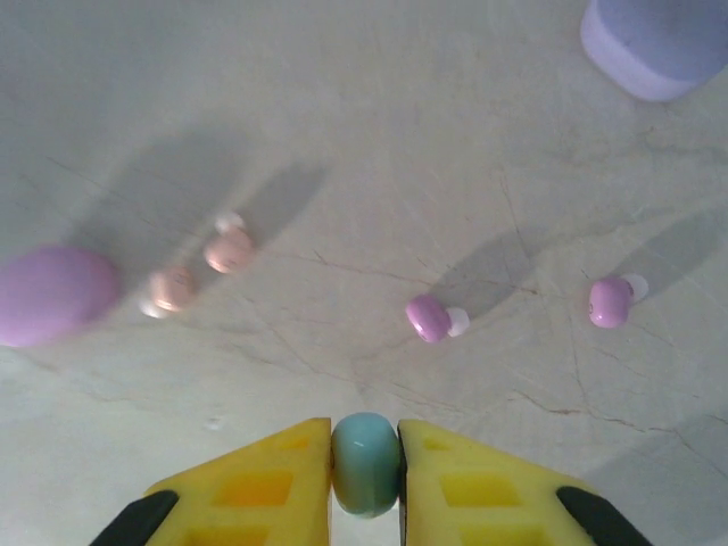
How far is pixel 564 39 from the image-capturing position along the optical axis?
0.667ft

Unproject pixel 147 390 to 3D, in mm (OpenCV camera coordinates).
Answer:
(-103, 57, 217)

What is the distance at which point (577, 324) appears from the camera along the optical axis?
0.196 meters

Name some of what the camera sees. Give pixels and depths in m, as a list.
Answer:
- teal bud (365, 466): 0.080 m

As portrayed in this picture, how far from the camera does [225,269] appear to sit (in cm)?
20.6

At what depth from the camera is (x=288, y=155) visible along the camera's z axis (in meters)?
0.215

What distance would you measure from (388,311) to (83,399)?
15.8 centimetres

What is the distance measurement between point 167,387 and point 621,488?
0.211 m

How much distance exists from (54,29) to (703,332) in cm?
34.8

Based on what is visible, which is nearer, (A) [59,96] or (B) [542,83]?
(B) [542,83]

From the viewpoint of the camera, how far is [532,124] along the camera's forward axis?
0.203 metres

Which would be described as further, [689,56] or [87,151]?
[87,151]

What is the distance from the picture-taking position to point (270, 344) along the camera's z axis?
21.1 centimetres

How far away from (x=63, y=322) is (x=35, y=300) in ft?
0.052

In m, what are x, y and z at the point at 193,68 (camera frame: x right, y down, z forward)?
(-0.083, -0.103, 0.223)

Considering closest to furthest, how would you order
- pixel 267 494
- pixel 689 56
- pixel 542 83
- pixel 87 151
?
pixel 267 494 → pixel 689 56 → pixel 542 83 → pixel 87 151

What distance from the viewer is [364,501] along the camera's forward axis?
3.15 inches

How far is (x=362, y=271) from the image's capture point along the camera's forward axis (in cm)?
20.8
